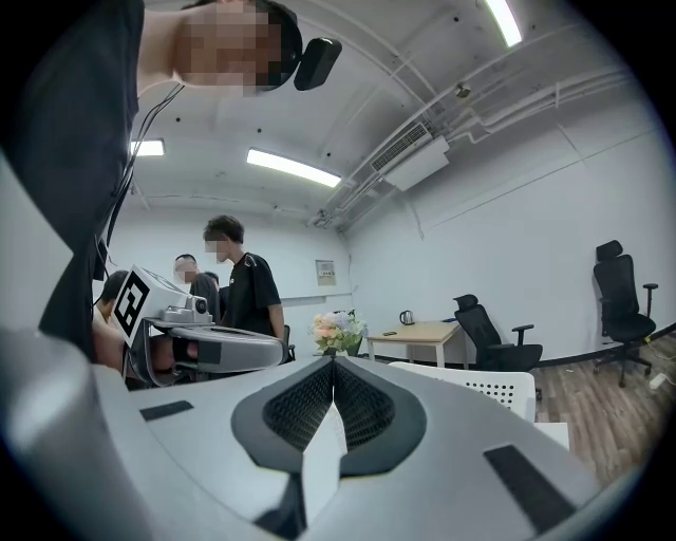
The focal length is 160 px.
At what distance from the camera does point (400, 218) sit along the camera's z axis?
2.65 metres

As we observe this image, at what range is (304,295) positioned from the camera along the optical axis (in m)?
2.97

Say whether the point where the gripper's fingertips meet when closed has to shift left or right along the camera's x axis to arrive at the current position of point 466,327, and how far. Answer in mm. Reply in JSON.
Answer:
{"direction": "right", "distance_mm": 1311}

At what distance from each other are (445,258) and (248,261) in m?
2.44

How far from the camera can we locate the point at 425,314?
2.31 metres

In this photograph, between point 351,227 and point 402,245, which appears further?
point 351,227

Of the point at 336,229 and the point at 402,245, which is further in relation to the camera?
the point at 336,229

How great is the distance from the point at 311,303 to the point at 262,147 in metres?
2.69

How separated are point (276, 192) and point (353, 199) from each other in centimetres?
141.2

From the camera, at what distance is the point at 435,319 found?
216.3cm

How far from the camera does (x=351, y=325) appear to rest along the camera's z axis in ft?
1.96

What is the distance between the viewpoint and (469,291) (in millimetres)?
1790

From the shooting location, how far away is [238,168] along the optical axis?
1.92 meters

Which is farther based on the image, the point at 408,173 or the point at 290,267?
the point at 290,267

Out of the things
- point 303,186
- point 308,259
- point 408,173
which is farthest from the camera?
point 308,259

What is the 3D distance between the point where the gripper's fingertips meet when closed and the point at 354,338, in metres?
0.57

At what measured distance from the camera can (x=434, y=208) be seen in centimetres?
214.3

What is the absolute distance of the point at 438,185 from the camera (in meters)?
2.05

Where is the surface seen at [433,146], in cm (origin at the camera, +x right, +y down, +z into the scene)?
(122.0, -163.0, 147.3)

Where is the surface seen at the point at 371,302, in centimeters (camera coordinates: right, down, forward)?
(73.9, 52.0, 322.2)

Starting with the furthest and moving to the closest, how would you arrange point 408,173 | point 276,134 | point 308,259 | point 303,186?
point 308,259, point 303,186, point 408,173, point 276,134

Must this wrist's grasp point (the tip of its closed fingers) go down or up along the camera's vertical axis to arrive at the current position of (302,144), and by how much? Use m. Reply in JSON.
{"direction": "up", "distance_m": 1.940}

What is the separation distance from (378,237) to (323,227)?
1.26 metres

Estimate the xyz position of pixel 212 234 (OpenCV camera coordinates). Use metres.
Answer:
(-0.749, -0.267, 0.824)

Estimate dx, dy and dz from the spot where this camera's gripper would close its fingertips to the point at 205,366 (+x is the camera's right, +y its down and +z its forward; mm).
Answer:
(-100, 20, -6)

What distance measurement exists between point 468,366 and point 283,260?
3.41 m

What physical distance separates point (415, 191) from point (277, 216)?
102.60 inches
